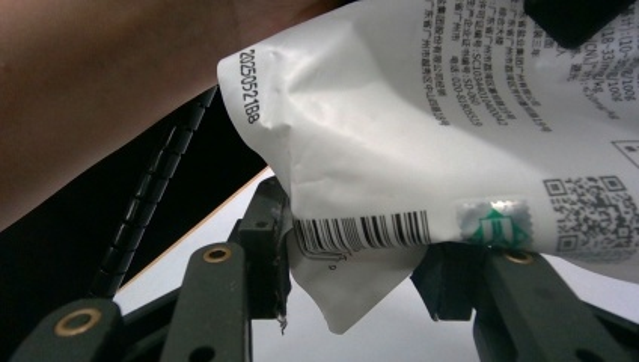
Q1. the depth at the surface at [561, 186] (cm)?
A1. 6.4 cm

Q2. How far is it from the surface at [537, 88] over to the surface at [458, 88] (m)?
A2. 0.029 m

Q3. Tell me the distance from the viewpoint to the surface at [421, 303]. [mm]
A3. 214 mm

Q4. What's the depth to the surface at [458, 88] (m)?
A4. 0.072 m

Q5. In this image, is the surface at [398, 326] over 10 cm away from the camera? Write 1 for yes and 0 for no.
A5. 1

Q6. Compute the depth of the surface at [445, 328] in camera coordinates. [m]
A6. 0.194 m

